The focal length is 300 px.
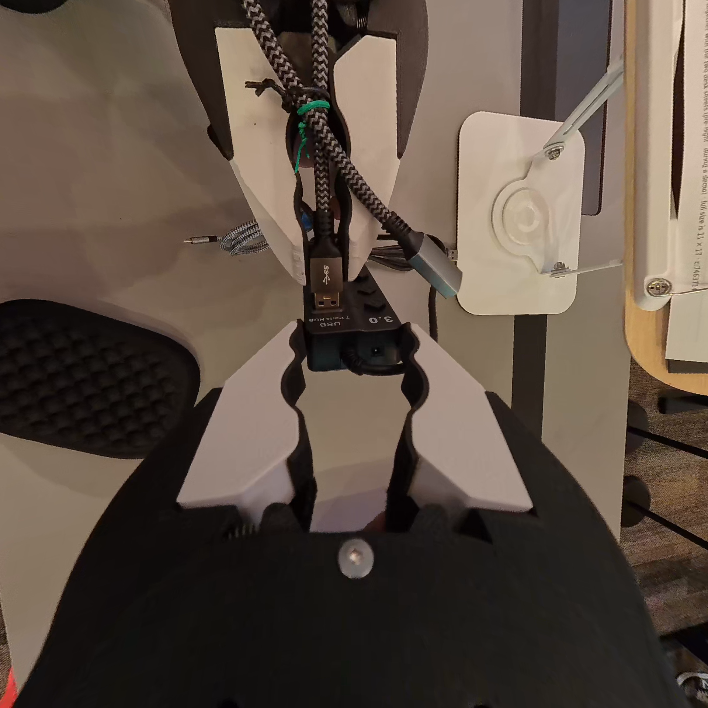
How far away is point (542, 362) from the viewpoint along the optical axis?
1.275 ft

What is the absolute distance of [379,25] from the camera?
0.373ft

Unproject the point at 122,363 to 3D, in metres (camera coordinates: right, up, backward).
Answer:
(-0.216, -0.009, -0.278)

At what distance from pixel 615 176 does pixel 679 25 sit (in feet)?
0.85

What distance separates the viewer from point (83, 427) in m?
0.28

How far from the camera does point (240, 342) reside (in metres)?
0.32

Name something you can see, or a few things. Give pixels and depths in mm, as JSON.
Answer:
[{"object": "silver screw", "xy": [355, 561], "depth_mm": 52}, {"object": "hub", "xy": [352, 325], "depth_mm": 137}, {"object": "plug", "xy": [325, 276], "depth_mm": 139}]

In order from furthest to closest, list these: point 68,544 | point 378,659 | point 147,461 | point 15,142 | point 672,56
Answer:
point 68,544 > point 15,142 > point 672,56 > point 147,461 > point 378,659

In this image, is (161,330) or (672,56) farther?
(161,330)

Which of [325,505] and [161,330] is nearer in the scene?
[161,330]

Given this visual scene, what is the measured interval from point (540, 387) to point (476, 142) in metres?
0.31

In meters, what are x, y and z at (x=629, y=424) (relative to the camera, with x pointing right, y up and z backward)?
(1.229, -0.317, -1.325)

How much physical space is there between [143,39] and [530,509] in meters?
0.45

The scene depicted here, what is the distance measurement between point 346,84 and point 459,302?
0.901 ft

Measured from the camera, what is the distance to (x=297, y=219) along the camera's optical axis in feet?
0.41

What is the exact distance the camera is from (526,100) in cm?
34.9

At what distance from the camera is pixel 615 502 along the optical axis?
0.43 m

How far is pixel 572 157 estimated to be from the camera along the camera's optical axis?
36.2 cm
